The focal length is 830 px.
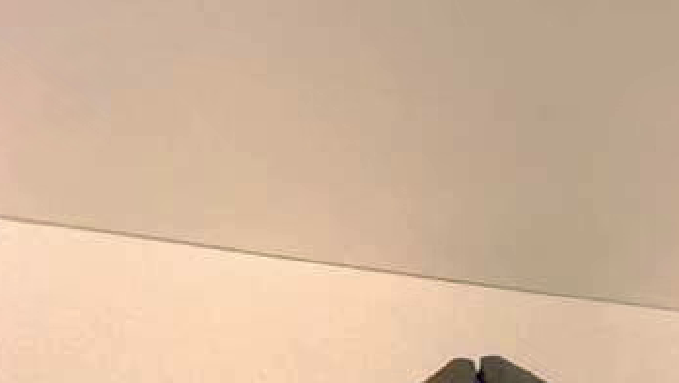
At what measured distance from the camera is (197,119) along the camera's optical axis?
637mm

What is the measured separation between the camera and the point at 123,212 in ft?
2.32

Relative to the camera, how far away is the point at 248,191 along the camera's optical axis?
66.5cm

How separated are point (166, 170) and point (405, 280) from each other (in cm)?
20.9

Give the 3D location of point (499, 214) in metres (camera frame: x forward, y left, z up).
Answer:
(0.624, -0.123, -0.018)

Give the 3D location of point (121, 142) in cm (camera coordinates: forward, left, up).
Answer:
(66.4, 16.5, 3.6)

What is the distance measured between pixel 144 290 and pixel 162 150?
11.1cm

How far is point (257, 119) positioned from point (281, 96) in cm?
2.9

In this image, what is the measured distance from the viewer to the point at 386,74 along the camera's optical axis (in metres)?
0.58

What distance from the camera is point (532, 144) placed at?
1.913 feet

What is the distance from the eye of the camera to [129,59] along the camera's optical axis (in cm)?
61.9

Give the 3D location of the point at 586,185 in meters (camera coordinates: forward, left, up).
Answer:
(0.592, -0.182, 0.004)

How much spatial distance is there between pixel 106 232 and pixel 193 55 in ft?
0.66

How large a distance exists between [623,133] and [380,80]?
0.17m

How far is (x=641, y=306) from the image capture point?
643mm

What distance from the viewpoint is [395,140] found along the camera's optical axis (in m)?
0.61

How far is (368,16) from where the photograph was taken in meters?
0.56
